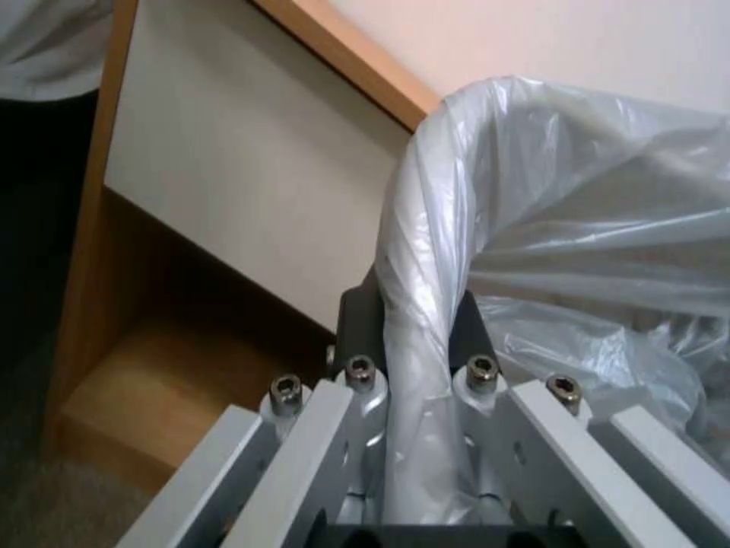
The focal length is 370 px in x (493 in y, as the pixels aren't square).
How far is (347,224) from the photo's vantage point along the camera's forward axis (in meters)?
0.287

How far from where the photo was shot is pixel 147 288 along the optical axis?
0.481m

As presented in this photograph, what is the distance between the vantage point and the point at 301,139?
0.266m

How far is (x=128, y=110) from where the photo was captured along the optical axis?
26.2 centimetres

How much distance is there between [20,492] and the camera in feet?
1.226

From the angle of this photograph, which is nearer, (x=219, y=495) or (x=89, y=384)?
(x=219, y=495)

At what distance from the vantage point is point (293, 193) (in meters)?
0.279

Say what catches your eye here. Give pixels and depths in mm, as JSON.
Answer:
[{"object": "bag", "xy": [579, 199], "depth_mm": 144}]

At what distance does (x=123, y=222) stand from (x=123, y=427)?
17.4 cm

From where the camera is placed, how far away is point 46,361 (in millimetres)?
455

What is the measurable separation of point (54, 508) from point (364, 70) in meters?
0.448

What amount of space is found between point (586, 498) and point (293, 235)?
251 mm

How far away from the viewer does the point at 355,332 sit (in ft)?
0.376

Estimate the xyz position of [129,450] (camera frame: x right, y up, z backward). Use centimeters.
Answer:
(-25.1, -14.2, -39.2)

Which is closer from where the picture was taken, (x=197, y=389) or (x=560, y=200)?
(x=560, y=200)

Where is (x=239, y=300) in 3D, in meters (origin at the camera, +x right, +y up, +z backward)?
(-0.211, -0.035, -0.619)

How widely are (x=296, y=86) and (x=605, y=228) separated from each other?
19.6 centimetres

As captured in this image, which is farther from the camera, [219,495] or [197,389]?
[197,389]
